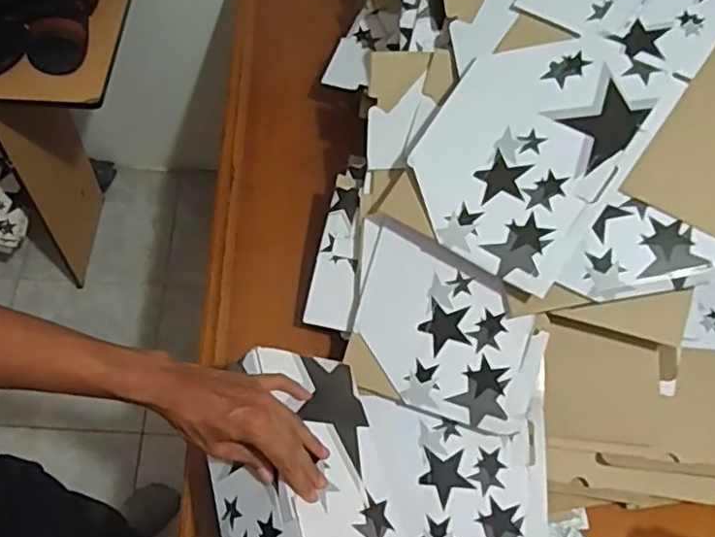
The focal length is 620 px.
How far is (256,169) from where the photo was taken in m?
0.922

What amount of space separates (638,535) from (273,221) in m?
0.575

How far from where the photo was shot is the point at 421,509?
2.302 ft

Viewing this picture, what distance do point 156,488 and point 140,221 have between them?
28.75 inches

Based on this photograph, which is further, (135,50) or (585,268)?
(135,50)

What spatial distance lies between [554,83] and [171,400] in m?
0.528

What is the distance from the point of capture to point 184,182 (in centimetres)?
172.8

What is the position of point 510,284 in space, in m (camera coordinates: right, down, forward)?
(0.153, 0.015, 0.679)

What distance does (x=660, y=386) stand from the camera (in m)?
0.754

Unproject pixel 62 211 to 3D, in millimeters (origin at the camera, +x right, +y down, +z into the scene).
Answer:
(-702, -136, 1368)

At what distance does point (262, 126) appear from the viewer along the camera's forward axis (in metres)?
0.977

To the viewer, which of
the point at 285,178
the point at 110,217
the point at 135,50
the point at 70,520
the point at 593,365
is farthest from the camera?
the point at 110,217

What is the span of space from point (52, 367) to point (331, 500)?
0.904ft

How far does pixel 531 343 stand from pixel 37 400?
116.0 centimetres

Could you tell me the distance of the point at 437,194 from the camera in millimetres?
708

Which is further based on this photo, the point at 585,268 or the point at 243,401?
the point at 585,268

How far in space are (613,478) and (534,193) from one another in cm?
32.6

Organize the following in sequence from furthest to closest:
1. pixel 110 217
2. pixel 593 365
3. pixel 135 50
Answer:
pixel 110 217 > pixel 135 50 > pixel 593 365

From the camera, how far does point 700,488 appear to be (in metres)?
0.733

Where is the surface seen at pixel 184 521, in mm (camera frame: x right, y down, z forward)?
(-197, 284, 678)

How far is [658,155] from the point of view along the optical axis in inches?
26.96

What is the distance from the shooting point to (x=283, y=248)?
876 mm

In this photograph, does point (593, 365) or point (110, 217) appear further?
point (110, 217)
